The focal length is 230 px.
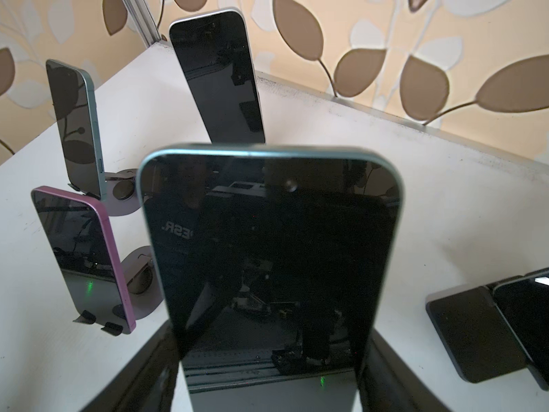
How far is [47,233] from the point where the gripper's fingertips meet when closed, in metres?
0.23

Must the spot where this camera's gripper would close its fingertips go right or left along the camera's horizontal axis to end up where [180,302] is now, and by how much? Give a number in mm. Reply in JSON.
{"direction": "left", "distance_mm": 28}

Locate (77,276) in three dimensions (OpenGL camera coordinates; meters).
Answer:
(-0.190, -0.063, -0.218)

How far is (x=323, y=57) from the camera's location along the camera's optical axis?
40.4 centimetres

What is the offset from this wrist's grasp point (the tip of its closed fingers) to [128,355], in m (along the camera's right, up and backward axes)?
(-0.164, -0.112, -0.167)

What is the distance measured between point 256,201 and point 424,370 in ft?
0.92

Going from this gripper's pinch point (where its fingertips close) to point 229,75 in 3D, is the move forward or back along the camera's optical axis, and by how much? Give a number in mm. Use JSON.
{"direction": "forward", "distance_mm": 140}

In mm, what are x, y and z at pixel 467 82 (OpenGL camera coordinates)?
(268, 161, -323)

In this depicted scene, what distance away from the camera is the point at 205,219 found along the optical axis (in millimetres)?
66

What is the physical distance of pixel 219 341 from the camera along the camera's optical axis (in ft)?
0.28

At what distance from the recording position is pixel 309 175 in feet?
0.19

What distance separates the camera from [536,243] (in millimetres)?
286

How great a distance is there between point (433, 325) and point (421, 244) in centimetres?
8.5

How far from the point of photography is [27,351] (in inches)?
10.70

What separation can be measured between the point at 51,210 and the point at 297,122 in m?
0.34

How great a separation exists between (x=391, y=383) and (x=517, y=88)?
0.41m

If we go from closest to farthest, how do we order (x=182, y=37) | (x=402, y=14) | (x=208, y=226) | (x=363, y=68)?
1. (x=208, y=226)
2. (x=182, y=37)
3. (x=402, y=14)
4. (x=363, y=68)

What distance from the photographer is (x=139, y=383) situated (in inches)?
2.59

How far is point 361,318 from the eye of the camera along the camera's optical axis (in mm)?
78

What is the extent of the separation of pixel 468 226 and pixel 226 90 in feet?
1.10

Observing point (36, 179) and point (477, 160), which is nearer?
point (477, 160)

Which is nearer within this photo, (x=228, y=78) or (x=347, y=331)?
(x=347, y=331)

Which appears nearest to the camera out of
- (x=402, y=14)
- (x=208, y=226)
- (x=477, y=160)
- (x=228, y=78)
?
(x=208, y=226)

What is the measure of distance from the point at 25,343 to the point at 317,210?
41.0 cm

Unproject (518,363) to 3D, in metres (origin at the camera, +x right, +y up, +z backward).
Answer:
(0.232, -0.141, -0.231)

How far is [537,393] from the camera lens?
8.91 inches

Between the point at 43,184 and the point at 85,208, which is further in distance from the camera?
the point at 43,184
